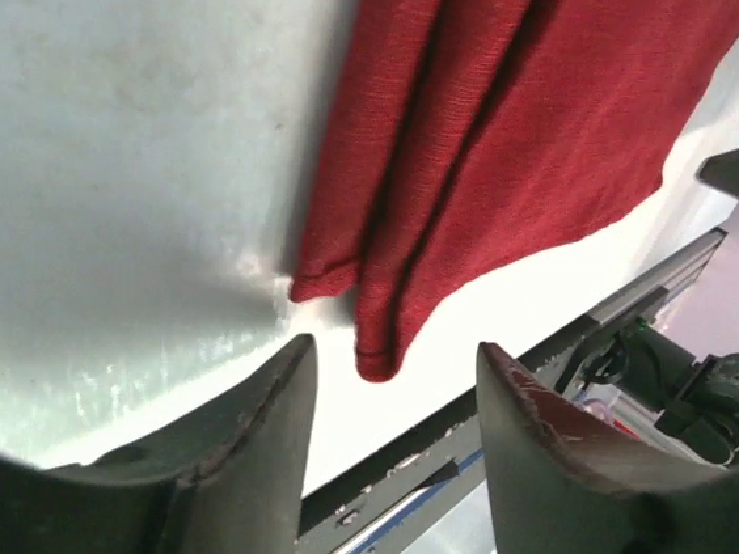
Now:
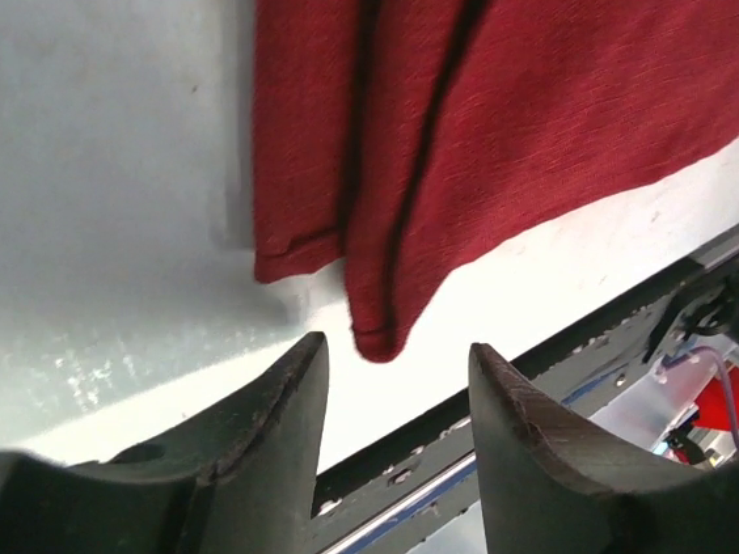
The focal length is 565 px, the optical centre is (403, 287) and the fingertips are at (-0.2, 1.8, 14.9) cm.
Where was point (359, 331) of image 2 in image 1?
[362, 352]
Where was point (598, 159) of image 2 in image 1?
[541, 216]
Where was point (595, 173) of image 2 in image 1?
[538, 229]
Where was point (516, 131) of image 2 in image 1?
[501, 185]
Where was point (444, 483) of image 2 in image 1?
[383, 527]
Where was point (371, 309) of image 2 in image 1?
[376, 332]
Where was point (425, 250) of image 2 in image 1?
[426, 280]
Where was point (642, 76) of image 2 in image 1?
[578, 151]
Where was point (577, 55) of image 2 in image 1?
[546, 129]
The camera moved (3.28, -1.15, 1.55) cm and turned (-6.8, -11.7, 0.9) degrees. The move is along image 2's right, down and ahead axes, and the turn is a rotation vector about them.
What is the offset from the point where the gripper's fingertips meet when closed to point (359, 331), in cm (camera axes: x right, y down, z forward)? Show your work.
Match in image 1: (362, 352)
Lens distortion: small
Without the rotation = (362, 352) rotated by (6.8, 11.7, -0.9) degrees = (478, 284)
Shift in x = 478 - 359 = 119 px
Pixels from centre = 478 - 403 = 75 px
Depth = (focal length · move right - pixels from centre · move ahead) / shift = (565 · 3.28 - 75 · 1.55) / 119 = (1853.2 - 116.25) / 119 = 1736.95 / 119 = 14.6 cm
Right of the camera = (x - centre x) · depth / focal length = (359 - 403) · 14.6 / 565 = -1.1 cm
Down from the camera = (y - centre y) · depth / focal length = (331 - 287) · 14.6 / 565 = 1.1 cm
From the fingertips = (right, down, depth) - fingertips = (-1.1, 1.1, 14.6) - (-0.2, 1.8, 14.9) = (-0.9, -0.7, -0.3) cm
Between the fingers? yes
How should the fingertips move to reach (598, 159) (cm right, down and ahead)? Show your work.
Match in image 1: (541, 216)
Lens distortion: small
Without the rotation = (541, 216) rotated by (6.8, 11.7, -0.9) degrees = (675, 135)
Shift in x = 675 - 598 = 77 px
Pixels from centre = 675 - 403 = 272 px
Depth = (focal length · move right - pixels from centre · move ahead) / shift = (565 · 3.28 - 272 · 1.55) / 77 = (1853.2 - 421.6) / 77 = 1431.6 / 77 = 18.6 cm
Right of the camera = (x - centre x) · depth / focal length = (598 - 403) · 18.6 / 565 = 6.4 cm
Down from the camera = (y - centre y) · depth / focal length = (159 - 287) · 18.6 / 565 = -4.2 cm
From the fingertips = (right, down, depth) - fingertips = (6.4, -4.2, 18.6) - (-0.2, 1.8, 14.9) = (6.6, -6.0, 3.7) cm
Between the fingers? no
